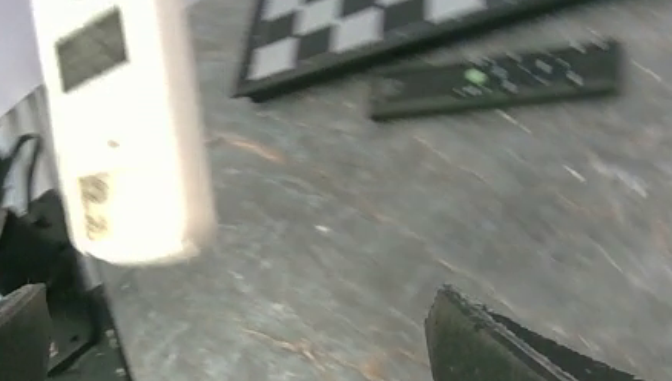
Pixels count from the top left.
Q: Point [253, 106] or point [333, 234], which one's closer?
A: point [333, 234]
Q: How much extra depth does point [42, 135] have over point [617, 220]?
A: 31.9 centimetres
Q: Estimate the distance from the camera to point [559, 65].
A: 41.0 centimetres
Q: Along the viewing direction, how far away is point [517, 72]?
A: 42.0 centimetres
